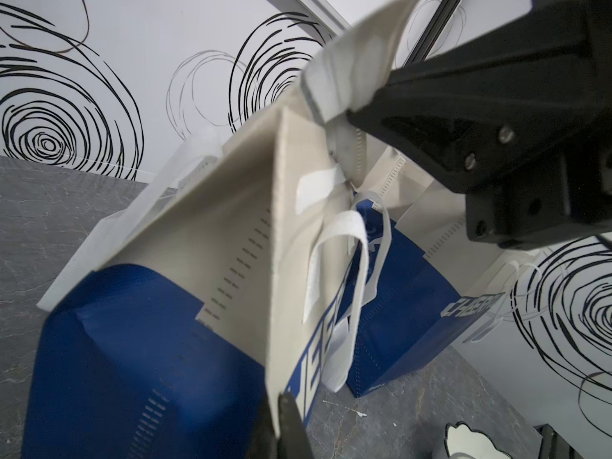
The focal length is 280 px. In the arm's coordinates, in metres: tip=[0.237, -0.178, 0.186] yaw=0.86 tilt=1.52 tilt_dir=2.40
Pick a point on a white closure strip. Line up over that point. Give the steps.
White closure strip: pixel (317, 183)
Spot straight below the gripper: (275, 404)
Gap right in the picture ≈ -0.014 m (measured parallel to the ground, though from here the point appears right of the landing spot)
Gap up in the picture ≈ 0.044 m
Picture right, in the arm's axes = (cos(yaw), sin(yaw)) = (cos(0.86), sin(0.86)) = (0.652, 0.758)
Picture up, in the arm's axes = (-sin(yaw), cos(yaw)) = (-0.758, 0.652)
Move = gap right × picture right + gap up × picture up = -0.014 × (0.652, 0.758) + 0.044 × (-0.758, 0.652) = (-0.042, 0.018) m
Goal = tip + move = (0.237, -0.178) + (-0.042, 0.018) = (0.195, -0.160) m
Distance to move = √((-0.042)² + 0.018²) = 0.046 m
Lined up before moving (within 0.02 m)? 0.046 ≥ 0.02, so no
